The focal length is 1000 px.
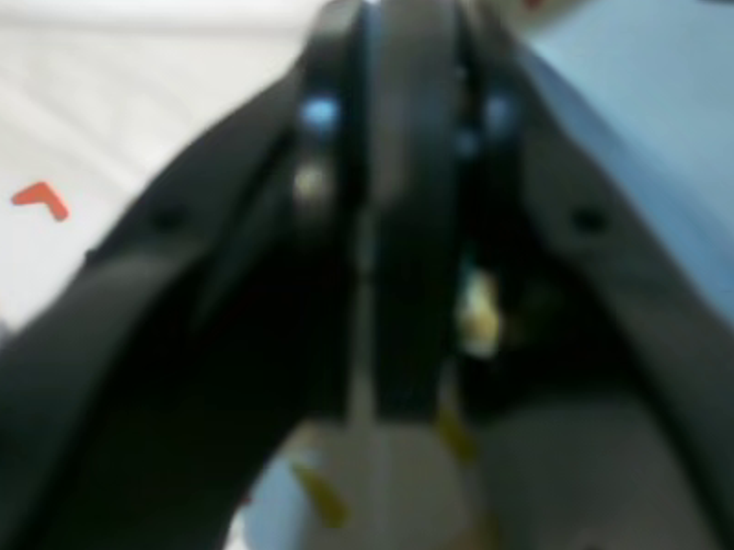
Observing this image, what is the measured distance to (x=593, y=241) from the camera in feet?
0.282

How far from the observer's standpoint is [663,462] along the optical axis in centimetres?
7.0

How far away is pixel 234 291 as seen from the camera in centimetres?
8.6

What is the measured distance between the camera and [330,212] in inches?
3.68

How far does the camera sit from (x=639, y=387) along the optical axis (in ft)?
0.242

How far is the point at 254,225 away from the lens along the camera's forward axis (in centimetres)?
9.0

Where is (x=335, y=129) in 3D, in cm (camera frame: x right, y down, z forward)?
(-0.3, -1.4, 9.5)

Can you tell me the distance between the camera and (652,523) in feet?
0.236

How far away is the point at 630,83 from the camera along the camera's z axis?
0.399ft

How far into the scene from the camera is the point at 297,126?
0.096 meters
